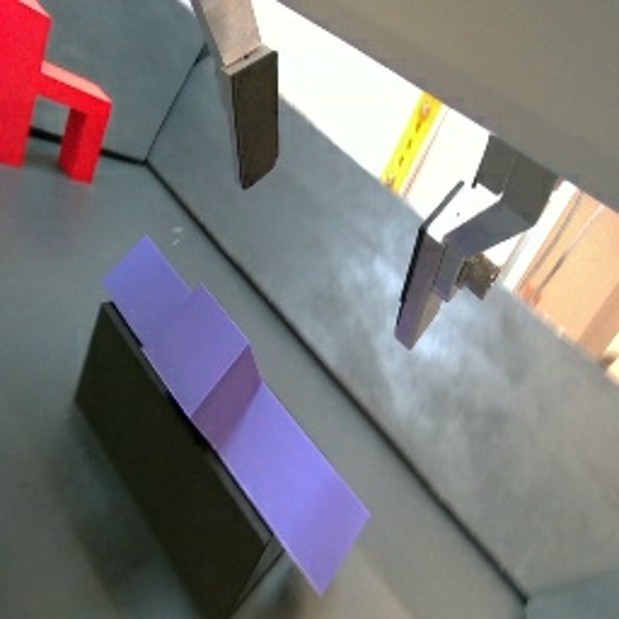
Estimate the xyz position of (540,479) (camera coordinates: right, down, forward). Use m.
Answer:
(0.219, 0.116, 0.345)

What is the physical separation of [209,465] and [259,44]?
0.13 meters

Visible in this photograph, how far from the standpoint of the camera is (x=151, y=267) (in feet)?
0.65

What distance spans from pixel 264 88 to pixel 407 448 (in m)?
0.29

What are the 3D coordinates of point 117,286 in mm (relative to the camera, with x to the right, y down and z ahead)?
(-96, -10, 195)

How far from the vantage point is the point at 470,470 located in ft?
1.15

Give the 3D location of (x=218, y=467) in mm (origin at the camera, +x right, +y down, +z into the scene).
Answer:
(-35, 50, 161)

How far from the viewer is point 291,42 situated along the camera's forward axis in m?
0.59

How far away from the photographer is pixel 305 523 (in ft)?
0.50

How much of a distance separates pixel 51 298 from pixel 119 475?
115 millimetres

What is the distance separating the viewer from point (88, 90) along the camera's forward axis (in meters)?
0.34

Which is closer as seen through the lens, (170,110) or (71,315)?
(71,315)

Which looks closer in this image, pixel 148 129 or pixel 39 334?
pixel 39 334

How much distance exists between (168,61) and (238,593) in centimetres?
54.4

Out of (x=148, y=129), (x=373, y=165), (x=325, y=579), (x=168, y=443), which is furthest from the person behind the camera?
(x=373, y=165)

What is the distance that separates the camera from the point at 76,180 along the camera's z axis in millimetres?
372

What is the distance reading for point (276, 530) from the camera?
0.15 metres

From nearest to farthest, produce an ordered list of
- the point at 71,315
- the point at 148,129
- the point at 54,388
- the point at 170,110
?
the point at 54,388 < the point at 71,315 < the point at 148,129 < the point at 170,110

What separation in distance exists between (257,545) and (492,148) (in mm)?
132

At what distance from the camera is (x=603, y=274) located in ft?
6.98

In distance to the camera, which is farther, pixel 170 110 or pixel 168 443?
pixel 170 110

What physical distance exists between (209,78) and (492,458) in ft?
1.71

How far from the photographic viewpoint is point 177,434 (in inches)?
6.61
